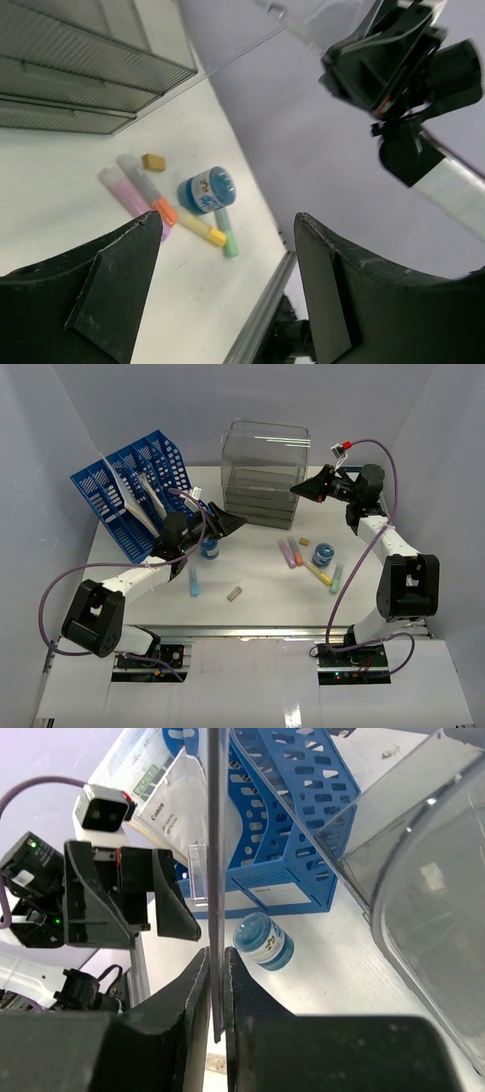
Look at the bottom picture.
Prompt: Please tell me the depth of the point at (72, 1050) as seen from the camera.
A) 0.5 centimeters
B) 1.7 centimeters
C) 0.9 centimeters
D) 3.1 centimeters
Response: D

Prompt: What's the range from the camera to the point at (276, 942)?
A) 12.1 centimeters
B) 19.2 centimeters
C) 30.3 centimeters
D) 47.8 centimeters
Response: D

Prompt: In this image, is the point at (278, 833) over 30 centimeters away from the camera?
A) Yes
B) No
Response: A

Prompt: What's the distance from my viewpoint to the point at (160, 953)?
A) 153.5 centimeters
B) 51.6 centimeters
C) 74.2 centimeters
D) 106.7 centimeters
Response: C

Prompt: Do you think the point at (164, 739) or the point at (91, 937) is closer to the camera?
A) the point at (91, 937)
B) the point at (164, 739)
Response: A

